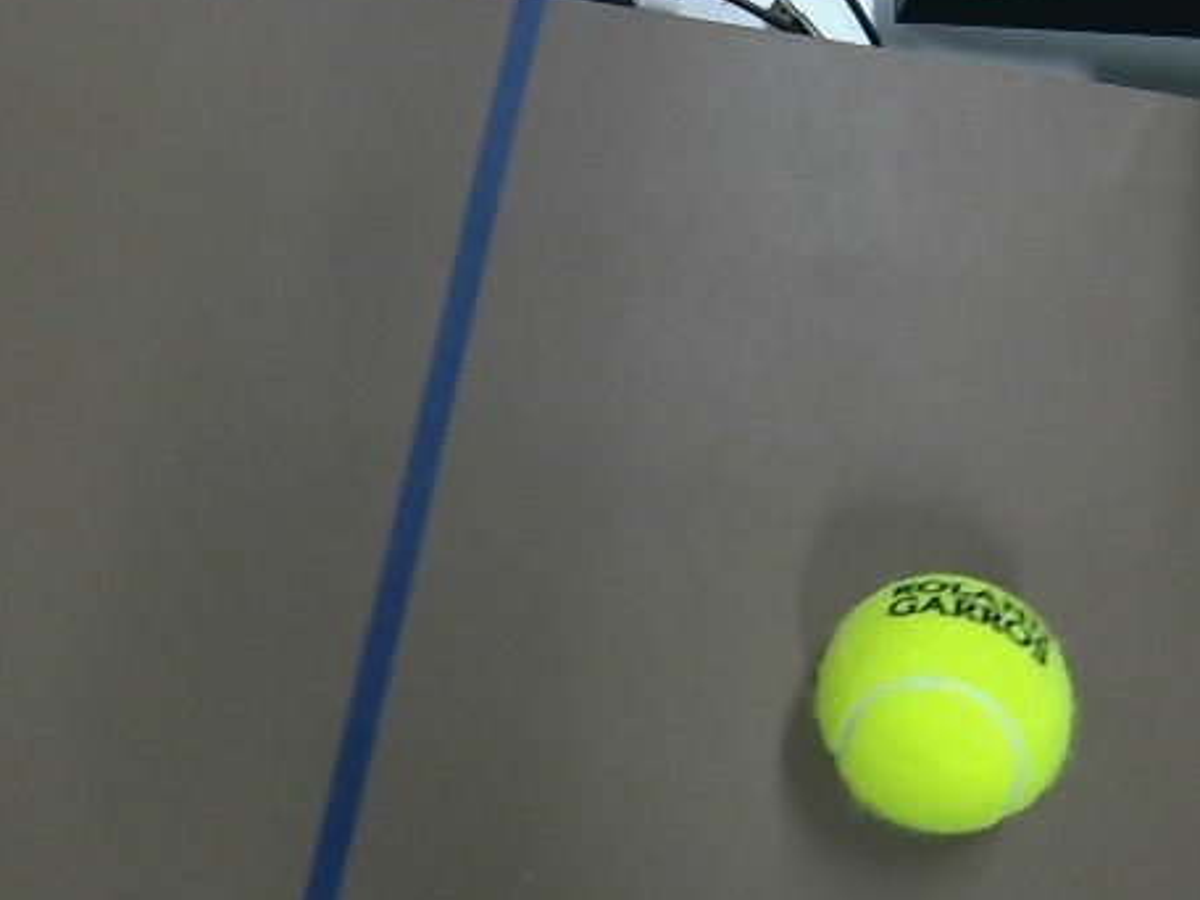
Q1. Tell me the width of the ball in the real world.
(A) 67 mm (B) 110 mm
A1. A

